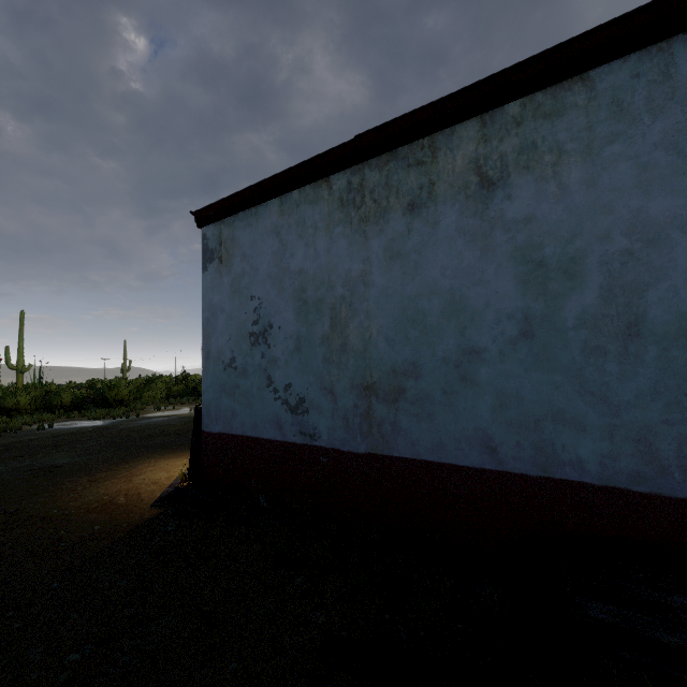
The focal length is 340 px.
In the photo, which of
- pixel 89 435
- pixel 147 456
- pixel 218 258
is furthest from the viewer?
pixel 89 435

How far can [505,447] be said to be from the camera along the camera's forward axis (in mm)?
2902

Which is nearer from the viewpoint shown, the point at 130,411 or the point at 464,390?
the point at 464,390

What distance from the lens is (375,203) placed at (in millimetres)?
3703

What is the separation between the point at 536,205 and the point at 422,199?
103cm

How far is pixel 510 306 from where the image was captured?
115 inches

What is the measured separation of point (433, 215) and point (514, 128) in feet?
3.07

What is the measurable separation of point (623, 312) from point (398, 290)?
181 centimetres

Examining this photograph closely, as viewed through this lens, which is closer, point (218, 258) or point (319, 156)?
point (319, 156)

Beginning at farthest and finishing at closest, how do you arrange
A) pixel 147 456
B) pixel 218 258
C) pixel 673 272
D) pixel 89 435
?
pixel 89 435
pixel 147 456
pixel 218 258
pixel 673 272

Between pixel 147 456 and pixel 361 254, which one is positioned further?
pixel 147 456

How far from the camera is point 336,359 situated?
3906mm

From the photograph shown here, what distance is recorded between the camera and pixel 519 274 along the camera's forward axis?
114 inches

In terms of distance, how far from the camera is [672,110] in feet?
7.86

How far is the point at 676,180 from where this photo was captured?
2369mm

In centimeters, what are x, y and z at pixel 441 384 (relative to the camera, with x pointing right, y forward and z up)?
(92, 322, -39)

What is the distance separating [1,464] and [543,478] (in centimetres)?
1119

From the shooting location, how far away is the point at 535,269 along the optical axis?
2830 millimetres

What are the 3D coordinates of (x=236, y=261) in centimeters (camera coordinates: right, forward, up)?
(-154, 495, 118)

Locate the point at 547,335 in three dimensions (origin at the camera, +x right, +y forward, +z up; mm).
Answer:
(1643, 2760, 65)

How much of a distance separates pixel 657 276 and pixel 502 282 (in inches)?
39.2

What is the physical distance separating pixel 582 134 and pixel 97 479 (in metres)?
8.04

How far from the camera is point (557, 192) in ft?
9.06
